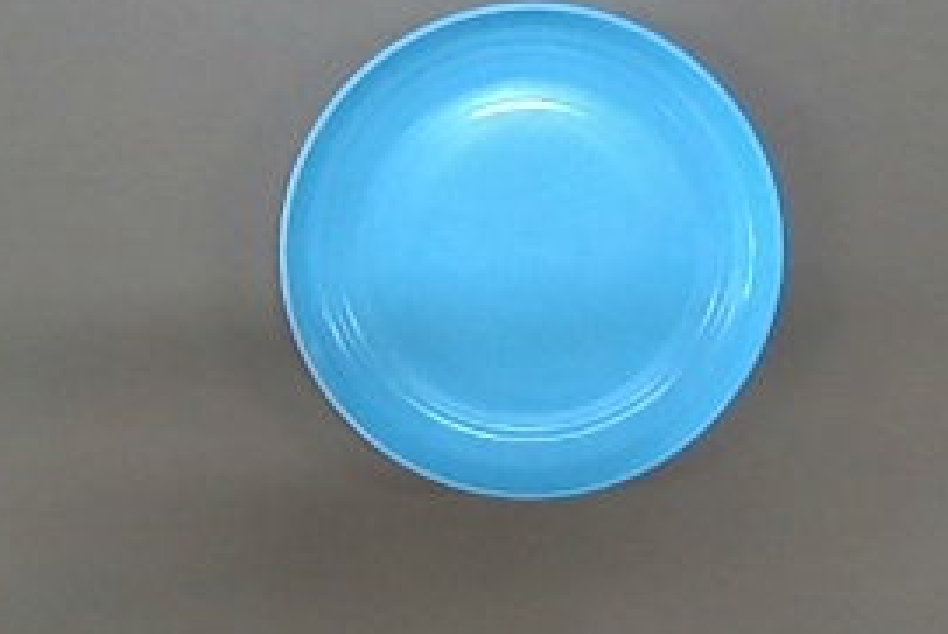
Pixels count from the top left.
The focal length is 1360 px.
Query: Does the blue plate measure less than 10 inches from side to side? Yes or no?
Result: yes
Query: Give the depth of the blue plate relative to the camera. (Unit: inches) Just the number.
Result: 21.6
